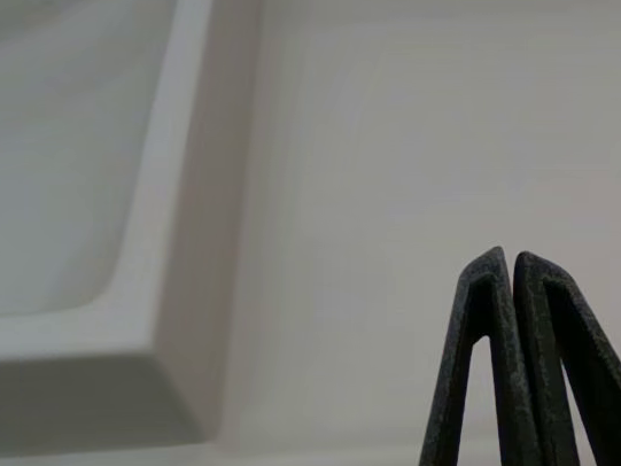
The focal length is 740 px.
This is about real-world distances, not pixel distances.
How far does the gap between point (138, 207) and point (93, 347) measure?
0.052 meters

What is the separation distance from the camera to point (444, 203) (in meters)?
0.304

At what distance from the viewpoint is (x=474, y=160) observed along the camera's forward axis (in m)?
0.318

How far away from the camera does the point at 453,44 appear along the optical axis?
0.371m

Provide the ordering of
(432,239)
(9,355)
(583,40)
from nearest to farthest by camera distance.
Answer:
(9,355) → (432,239) → (583,40)

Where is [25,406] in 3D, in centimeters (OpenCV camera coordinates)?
(-8.1, 5.1, 23.1)

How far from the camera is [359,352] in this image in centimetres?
26.3

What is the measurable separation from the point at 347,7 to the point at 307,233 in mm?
154

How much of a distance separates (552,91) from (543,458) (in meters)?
0.288

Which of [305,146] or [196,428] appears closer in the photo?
[196,428]

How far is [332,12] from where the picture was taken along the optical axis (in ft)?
1.314

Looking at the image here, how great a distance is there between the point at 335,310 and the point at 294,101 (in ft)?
0.401

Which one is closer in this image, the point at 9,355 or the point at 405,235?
the point at 9,355

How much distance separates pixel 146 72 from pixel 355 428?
9.37 inches

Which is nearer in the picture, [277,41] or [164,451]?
[164,451]

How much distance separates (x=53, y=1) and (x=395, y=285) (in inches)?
11.83

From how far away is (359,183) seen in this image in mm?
319

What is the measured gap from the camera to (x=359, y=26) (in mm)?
389

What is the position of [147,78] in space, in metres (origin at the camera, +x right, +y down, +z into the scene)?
(-0.078, -0.076, 0.403)

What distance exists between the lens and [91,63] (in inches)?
17.42

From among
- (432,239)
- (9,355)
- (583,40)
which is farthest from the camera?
(583,40)

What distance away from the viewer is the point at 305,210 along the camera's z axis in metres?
0.314

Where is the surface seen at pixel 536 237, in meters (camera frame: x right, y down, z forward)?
(0.090, 0.001, 0.286)
